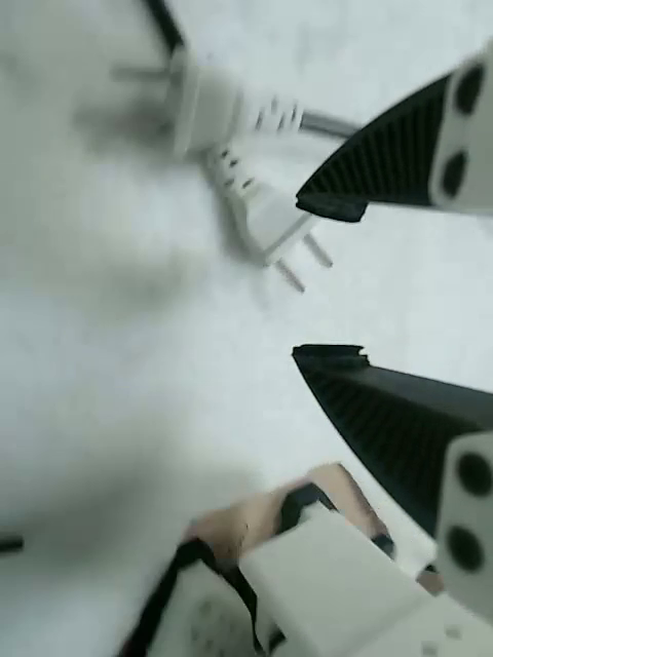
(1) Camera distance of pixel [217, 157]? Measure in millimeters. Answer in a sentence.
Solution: From where the picture was taken, pixel [217, 157] is about 157 millimetres away.
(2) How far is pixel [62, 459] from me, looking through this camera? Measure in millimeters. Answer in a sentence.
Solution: Pixel [62, 459] is at a depth of 148 millimetres.
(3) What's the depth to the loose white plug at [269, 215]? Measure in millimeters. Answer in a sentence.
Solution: The camera's distance to the loose white plug at [269, 215] comes out to 161 millimetres.
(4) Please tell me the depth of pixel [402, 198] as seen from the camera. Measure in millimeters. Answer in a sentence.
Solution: The camera is separated from pixel [402, 198] by 90 millimetres.
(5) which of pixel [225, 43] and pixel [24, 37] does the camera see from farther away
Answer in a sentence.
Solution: From the camera's viewpoint, the farther of pixel [225, 43] and pixel [24, 37] is pixel [225, 43].
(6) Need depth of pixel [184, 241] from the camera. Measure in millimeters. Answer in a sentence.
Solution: Measured from the camera, pixel [184, 241] is 161 millimetres away.
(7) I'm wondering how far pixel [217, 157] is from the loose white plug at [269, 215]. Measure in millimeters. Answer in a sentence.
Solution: The loose white plug at [269, 215] and pixel [217, 157] are 26 millimetres apart.
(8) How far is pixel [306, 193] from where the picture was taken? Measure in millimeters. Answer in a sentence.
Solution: The camera's distance to pixel [306, 193] comes out to 122 millimetres.
